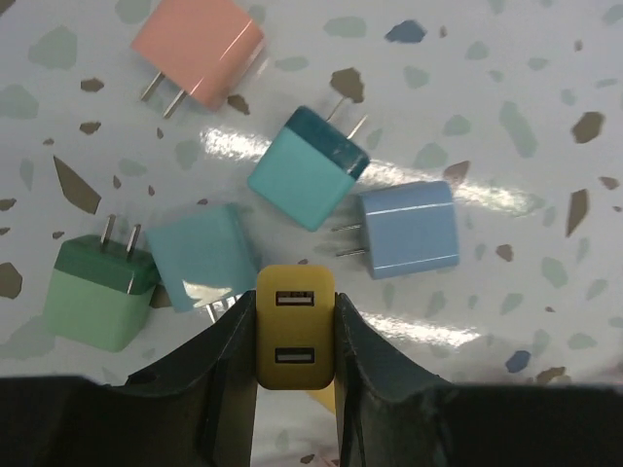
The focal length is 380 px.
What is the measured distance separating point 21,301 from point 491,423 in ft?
0.777

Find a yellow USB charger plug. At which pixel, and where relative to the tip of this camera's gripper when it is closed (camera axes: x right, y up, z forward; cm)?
(294,292), offset (0.1, 0.7, -2.9)

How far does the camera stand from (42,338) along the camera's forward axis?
0.200 m

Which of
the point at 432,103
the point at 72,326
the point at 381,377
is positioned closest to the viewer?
the point at 381,377

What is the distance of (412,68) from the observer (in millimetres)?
191

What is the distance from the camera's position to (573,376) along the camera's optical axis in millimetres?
221

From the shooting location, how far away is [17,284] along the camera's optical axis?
0.195 m

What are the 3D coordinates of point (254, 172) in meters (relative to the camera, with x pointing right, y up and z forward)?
(-0.029, 0.029, 0.172)

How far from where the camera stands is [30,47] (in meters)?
0.180

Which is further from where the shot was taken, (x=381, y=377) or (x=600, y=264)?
(x=600, y=264)

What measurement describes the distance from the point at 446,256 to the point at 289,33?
5.20 inches

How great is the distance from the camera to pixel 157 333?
203 millimetres

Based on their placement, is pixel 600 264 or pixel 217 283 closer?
pixel 217 283

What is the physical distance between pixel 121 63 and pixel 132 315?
0.122m

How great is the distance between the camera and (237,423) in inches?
3.23

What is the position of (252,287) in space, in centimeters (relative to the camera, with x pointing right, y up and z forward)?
(-3.0, -2.3, 17.4)

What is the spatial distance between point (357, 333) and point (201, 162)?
0.131m

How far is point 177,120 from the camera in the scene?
0.618ft
